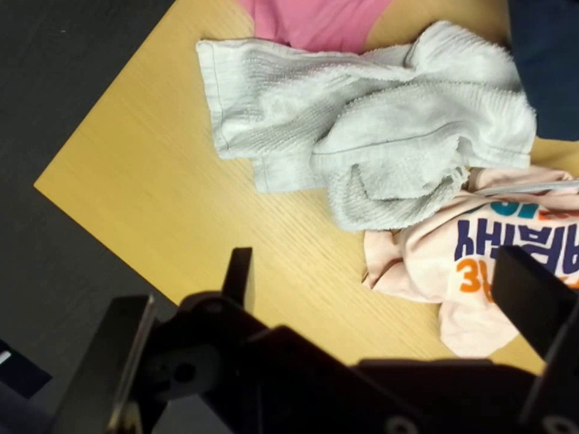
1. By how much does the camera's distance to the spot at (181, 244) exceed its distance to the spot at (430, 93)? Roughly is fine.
Around 141 mm
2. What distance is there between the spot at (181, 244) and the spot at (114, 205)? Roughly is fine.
Around 90 mm
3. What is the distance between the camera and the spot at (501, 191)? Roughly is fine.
Around 419 mm
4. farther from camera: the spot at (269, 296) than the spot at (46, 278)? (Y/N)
N
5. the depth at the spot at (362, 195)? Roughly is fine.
Around 428 mm
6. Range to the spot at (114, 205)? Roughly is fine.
Around 528 mm
